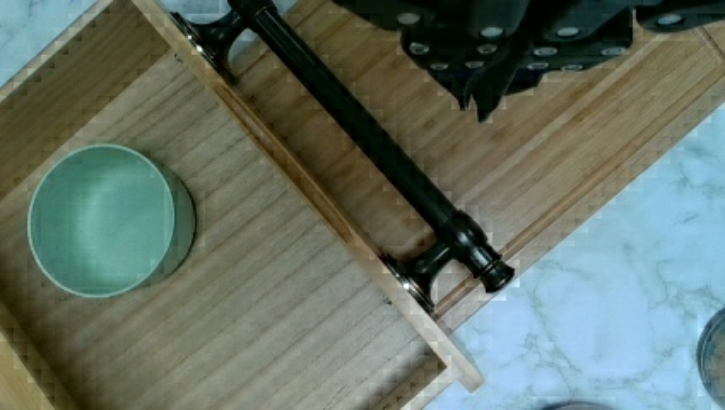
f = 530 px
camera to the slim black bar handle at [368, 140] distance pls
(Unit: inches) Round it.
I'd estimate 14 in.
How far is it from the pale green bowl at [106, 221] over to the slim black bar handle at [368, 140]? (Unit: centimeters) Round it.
My estimate is 23 cm.
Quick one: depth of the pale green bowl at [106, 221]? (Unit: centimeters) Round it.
Somewhere near 43 cm.
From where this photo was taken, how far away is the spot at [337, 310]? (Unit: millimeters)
I'd estimate 417 mm.
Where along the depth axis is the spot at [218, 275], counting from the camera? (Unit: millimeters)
Roughly 426 mm from the viewpoint.
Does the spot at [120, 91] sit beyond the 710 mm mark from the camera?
nope
